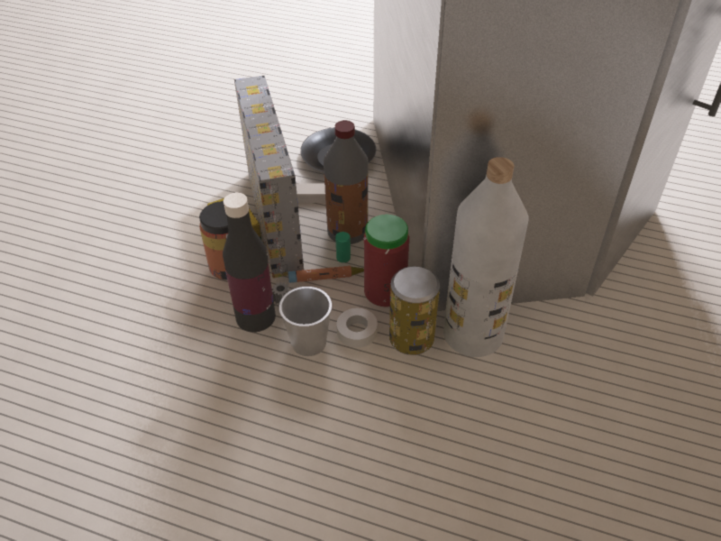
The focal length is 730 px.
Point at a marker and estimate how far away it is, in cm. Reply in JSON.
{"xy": [323, 273], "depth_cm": 113.4}
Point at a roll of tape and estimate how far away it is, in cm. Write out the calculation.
Pixel: (357, 336)
Edge pixels: (337, 328), (377, 328)
Apparent size = 377 - 337 = 40 px
True size ~ 5.8 cm
Distance from the camera = focal length * true size / apparent size = 730 * 5.8 / 40 = 105.8 cm
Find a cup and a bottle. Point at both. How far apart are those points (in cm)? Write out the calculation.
Cup: at (306, 312), depth ~ 105.2 cm
Bottle: at (346, 185), depth ~ 111.0 cm
Gap in the image plane ~ 19.9 cm
Depth gap = 111.0 - 105.2 = 5.8 cm
Straight-line distance = sqrt(gap in the image plane**2 + depth gap**2) = sqrt(19.9**2 + 5.8**2) = 20.7 cm
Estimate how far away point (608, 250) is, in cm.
104.3
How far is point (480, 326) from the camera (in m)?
0.989
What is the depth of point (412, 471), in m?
0.916
